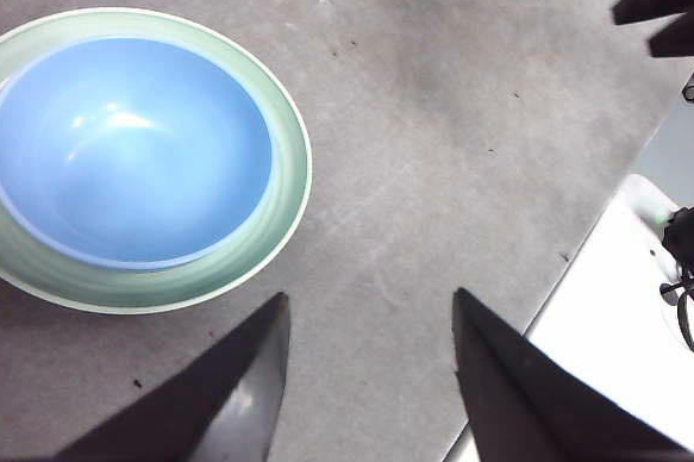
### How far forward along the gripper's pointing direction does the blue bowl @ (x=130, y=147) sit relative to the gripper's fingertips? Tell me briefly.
Still 0.212 metres.

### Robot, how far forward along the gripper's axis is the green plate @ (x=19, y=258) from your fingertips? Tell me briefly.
Approx. 0.131 metres.

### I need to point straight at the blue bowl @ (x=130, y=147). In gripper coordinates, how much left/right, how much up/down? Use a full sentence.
It's 0.149 metres left and 0.028 metres down in the gripper's frame.

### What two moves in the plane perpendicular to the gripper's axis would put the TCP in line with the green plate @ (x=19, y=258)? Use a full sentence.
It's 0.175 metres left and 0.060 metres down in the gripper's frame.

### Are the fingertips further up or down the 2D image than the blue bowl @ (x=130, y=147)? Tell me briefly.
In the 2D image, the fingertips appear further down.

